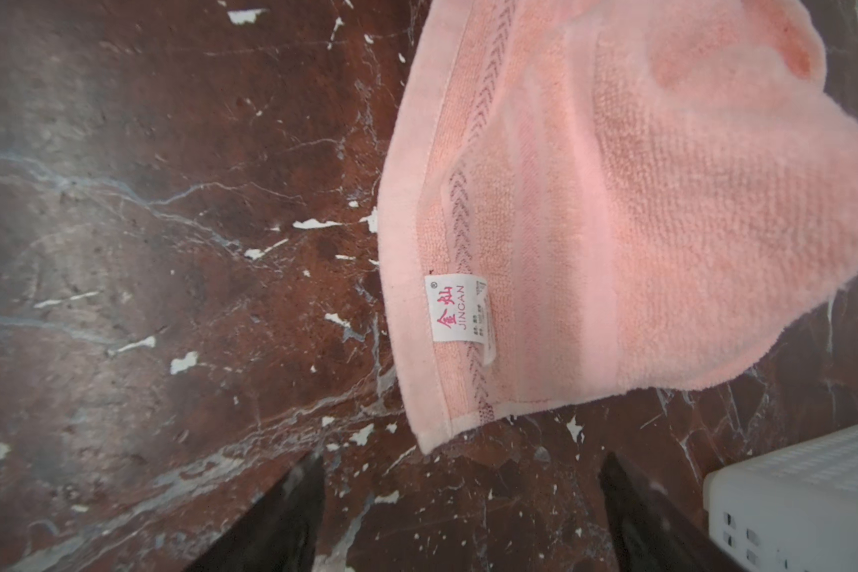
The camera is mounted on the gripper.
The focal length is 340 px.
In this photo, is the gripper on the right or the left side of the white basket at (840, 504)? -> left
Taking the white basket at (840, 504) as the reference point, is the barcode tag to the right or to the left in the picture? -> left
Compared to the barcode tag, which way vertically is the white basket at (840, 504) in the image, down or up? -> down
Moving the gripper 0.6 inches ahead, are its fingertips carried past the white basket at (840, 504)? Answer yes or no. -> no
